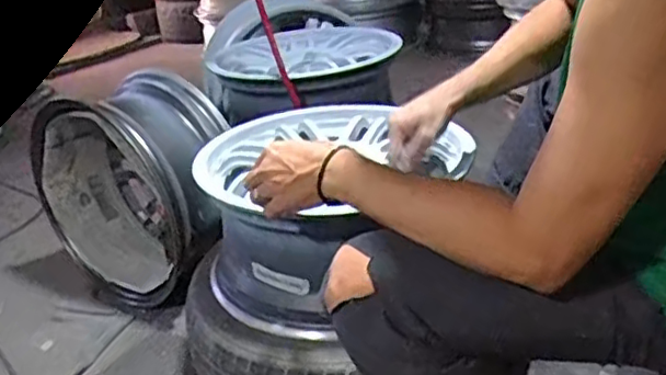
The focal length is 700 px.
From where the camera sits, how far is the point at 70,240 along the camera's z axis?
4.684 ft

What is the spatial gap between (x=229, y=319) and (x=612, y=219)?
0.60m

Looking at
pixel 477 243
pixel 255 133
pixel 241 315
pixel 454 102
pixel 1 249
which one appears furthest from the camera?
pixel 1 249

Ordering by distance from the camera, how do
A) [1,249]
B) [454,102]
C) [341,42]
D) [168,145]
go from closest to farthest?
[454,102]
[168,145]
[341,42]
[1,249]

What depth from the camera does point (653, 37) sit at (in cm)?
53.5

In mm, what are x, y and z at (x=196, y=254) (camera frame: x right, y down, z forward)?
(-253, 125, 1304)

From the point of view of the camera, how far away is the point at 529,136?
113.6 cm

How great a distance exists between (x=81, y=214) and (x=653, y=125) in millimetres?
1167

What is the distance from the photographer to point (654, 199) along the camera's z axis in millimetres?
628

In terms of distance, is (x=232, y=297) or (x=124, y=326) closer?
(x=232, y=297)

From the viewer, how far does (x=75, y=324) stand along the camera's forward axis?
1309mm

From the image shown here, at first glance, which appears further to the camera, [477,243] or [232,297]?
[232,297]

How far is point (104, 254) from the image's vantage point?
144.0 centimetres

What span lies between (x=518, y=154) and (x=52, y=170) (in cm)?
89.6

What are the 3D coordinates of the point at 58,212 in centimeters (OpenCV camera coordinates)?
(-55.5, 5.0, 142.1)

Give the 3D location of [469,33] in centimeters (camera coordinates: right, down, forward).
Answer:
(45.3, -51.1, 233.2)

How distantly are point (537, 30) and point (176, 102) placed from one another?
0.64 m

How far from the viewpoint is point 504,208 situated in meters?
0.62

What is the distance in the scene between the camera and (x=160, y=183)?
1.19 meters

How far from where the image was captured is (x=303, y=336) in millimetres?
944

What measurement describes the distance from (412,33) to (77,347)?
165.0 centimetres

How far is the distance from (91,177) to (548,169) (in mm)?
1101
